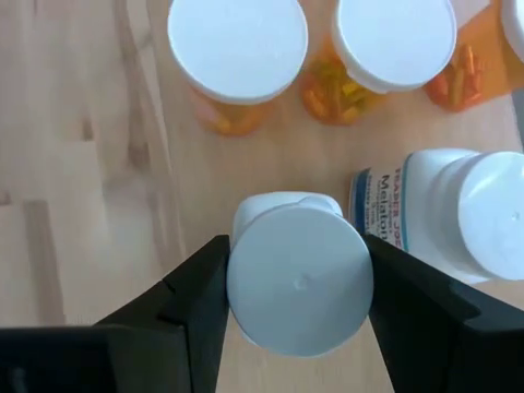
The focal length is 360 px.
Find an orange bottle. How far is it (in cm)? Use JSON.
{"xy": [237, 38], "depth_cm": 11.4}
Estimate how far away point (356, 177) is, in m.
0.177
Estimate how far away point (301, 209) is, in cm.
9.1
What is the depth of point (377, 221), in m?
0.148
